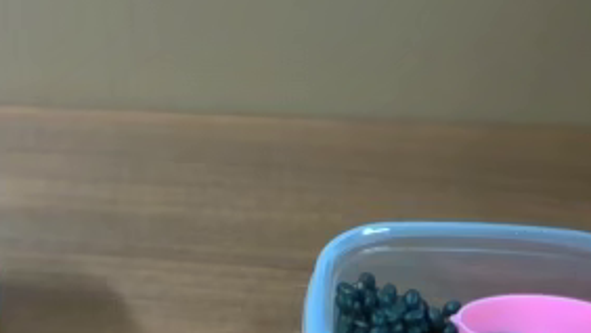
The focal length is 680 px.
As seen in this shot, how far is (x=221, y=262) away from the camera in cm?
43.6

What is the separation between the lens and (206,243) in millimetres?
453

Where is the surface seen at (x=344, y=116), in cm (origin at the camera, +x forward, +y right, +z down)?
(63.9, 4.7, -4.8)

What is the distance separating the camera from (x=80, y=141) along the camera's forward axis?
0.589 meters

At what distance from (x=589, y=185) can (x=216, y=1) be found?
1.138 feet

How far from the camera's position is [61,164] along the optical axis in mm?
550

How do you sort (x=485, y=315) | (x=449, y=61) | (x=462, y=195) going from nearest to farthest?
(x=485, y=315)
(x=462, y=195)
(x=449, y=61)

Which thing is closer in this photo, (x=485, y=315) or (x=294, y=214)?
(x=485, y=315)

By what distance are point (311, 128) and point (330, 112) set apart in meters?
0.033

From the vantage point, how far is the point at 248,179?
1.743 ft

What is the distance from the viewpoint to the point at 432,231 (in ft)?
1.101

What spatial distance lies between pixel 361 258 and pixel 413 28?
0.321m

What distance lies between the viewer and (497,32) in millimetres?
592

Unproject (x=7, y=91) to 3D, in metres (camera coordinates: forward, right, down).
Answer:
(0.655, -0.278, -0.073)

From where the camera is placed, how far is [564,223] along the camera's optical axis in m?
0.480

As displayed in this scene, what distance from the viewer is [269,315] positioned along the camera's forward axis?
0.392 m

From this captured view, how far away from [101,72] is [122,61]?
0.94 inches

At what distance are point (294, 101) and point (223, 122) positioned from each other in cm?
7.0

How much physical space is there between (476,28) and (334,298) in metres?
0.369

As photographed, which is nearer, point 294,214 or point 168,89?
point 294,214

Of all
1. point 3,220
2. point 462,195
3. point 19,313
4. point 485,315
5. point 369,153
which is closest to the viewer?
point 485,315

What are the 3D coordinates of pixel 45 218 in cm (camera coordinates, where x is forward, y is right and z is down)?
(47.9, -17.5, 3.6)

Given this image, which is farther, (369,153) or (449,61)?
(449,61)
